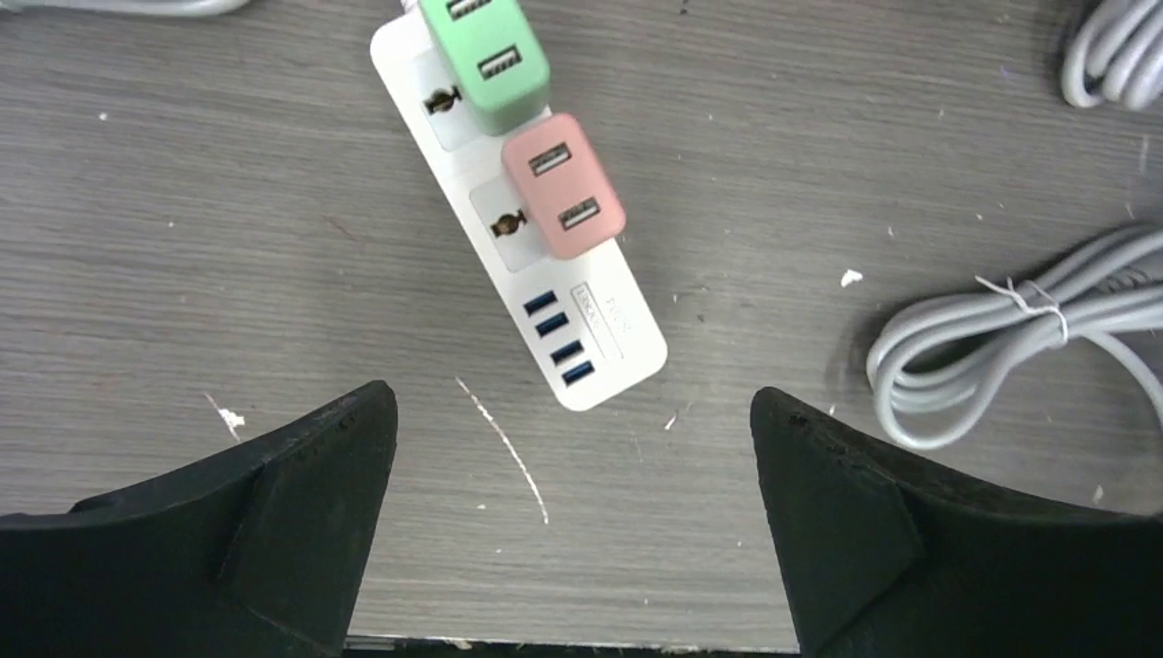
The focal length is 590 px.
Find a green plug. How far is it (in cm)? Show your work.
Location: (482, 33)
Opposite edges: (453, 72), (532, 32)
Size in pixels = √((532 - 453)² + (72 - 32)²) = 89 px
Actual size ≈ 2.5 cm
Depth = focal length × actual size / size in pixels = 590 × 2.5 / 89 = 16.6 cm
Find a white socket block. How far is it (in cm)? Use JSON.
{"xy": [591, 284], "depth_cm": 22.6}
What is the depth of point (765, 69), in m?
0.251
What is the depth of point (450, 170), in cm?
21.4
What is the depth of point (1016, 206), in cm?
27.3
